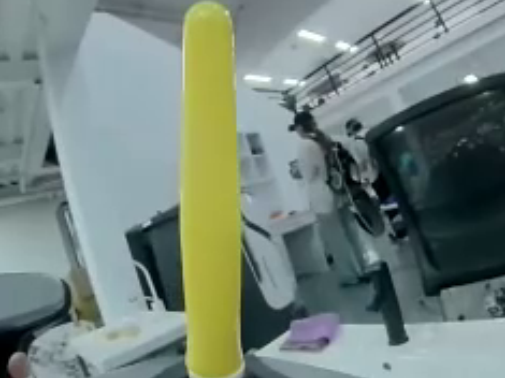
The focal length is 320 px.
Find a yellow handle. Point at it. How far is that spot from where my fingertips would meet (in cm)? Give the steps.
Where the fingertips would meet: pixel (212, 347), depth ≈ 10.7 cm
Yellow handle: pixel (209, 172), depth ≈ 7.9 cm
Ahead = object depth − fingertip depth = 7.9 − 10.7 = -2.8 cm
Right of the fingertips ≈ 0.1 cm
Down from the fingertips ≈ -5.9 cm
Distance = √(ahead² + right² + down²) = √((-2.8)² + 0.1² + (-5.9)²) = 6.5 cm
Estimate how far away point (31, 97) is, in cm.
258.3
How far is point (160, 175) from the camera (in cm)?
272.6
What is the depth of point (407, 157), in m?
0.922
